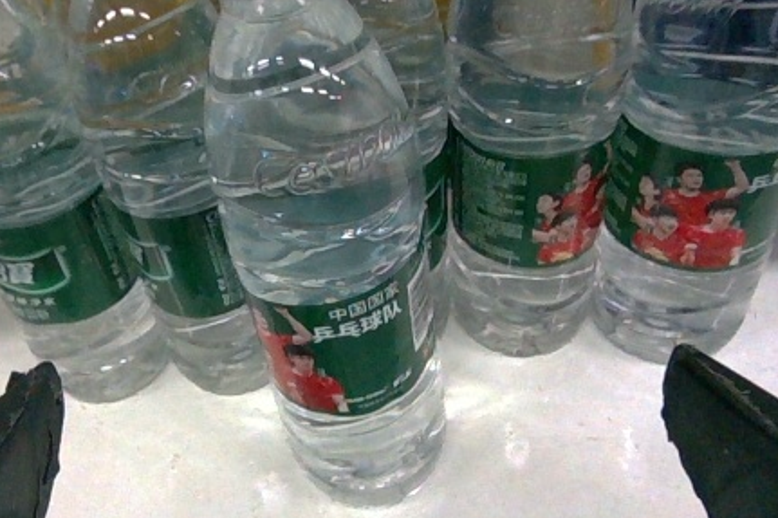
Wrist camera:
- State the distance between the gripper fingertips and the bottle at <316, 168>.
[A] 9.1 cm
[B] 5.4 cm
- A
